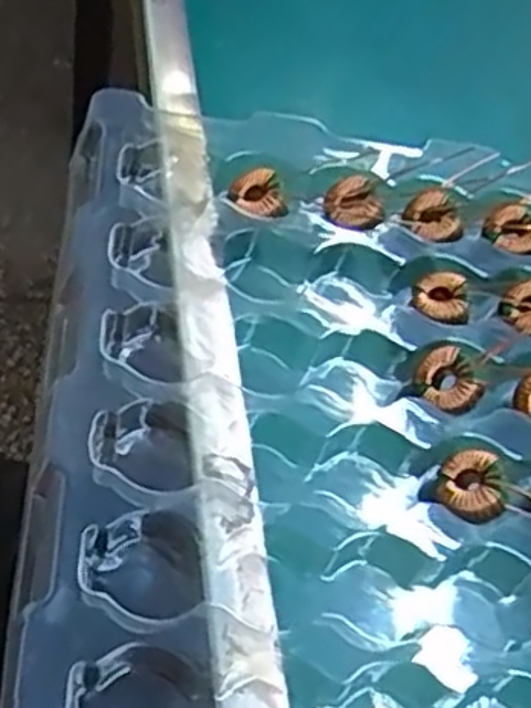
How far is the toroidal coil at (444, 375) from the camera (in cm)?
29.8
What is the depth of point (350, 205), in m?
0.333
